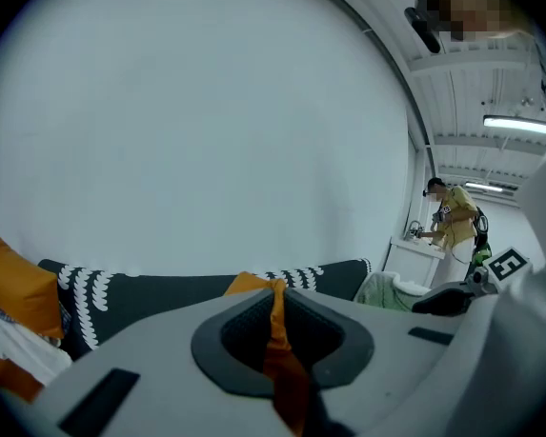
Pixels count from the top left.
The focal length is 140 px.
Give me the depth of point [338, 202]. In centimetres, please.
63.3
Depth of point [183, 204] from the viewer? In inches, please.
14.0
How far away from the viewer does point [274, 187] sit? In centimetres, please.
47.2
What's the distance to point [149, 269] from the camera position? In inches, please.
12.9
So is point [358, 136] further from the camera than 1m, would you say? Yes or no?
No
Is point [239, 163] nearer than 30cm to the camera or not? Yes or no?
No
